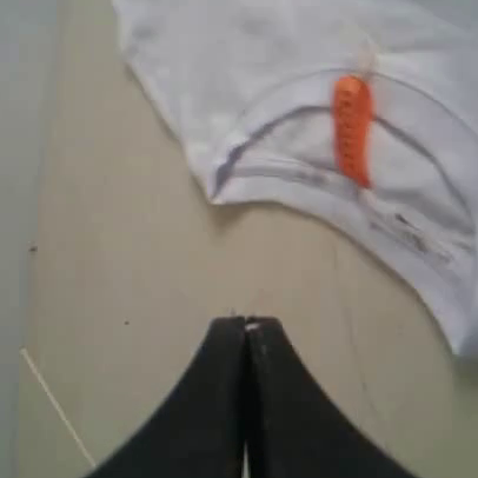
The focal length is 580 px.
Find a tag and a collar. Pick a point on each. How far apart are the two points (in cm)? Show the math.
Tag: at (350, 133), depth ≈ 26.2 cm
Collar: at (338, 203), depth ≈ 28.4 cm
Difference across the image ≈ 3.1 cm
Depth difference = 28.4 - 26.2 = 2.2 cm
Straight-line distance = √(difference across the image² + depth difference²) = √(3.1² + 2.2²) = 3.8 cm
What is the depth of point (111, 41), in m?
0.47
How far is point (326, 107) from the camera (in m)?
0.29
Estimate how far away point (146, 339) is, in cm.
44.3
